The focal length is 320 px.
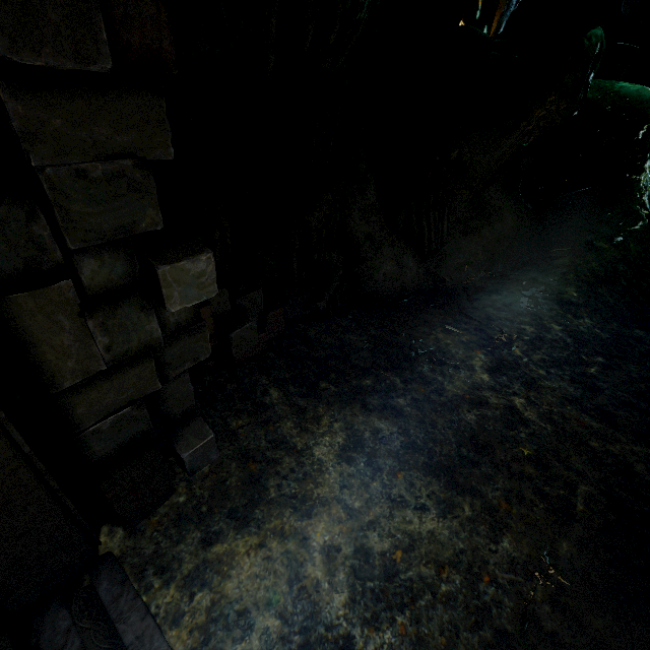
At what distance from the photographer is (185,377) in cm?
270

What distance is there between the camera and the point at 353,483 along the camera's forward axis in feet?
9.64

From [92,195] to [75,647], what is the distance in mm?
2598

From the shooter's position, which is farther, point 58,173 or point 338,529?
point 338,529

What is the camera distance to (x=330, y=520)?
2670mm

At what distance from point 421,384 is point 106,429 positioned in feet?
10.9

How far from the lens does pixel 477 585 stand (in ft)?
7.75

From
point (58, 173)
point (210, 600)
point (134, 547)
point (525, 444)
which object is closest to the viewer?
point (58, 173)

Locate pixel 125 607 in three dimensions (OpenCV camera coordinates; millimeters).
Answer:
(-1289, 1827, 2100)

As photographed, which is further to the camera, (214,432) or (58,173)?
(214,432)

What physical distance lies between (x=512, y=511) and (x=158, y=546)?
9.47 ft

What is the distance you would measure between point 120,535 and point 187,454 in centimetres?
69

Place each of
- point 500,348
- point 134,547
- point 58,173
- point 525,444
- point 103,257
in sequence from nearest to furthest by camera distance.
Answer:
point 58,173, point 103,257, point 134,547, point 525,444, point 500,348

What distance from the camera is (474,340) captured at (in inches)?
204

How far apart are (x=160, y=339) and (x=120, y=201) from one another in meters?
0.93

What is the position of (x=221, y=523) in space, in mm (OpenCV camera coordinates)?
(-823, 1585, 2594)

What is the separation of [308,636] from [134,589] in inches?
47.1

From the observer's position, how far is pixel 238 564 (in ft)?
7.90

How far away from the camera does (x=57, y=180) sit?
1.42 meters

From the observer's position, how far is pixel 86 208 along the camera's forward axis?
5.04ft

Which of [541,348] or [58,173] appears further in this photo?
[541,348]

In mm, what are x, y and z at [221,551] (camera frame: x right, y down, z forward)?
(-782, 1722, 2465)

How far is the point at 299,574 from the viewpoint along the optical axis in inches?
93.0
